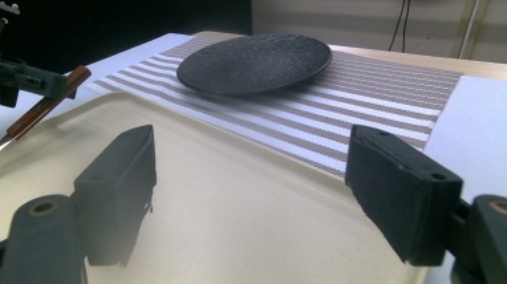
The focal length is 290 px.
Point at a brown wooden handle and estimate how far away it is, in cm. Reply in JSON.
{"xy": [40, 109], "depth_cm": 28.9}
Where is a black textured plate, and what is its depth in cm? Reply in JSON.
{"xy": [258, 63], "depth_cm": 41.0}
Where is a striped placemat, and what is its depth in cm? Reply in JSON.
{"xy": [388, 96], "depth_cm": 30.4}
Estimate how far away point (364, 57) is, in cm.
42.5
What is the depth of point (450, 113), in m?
0.262
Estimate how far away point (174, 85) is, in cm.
40.7
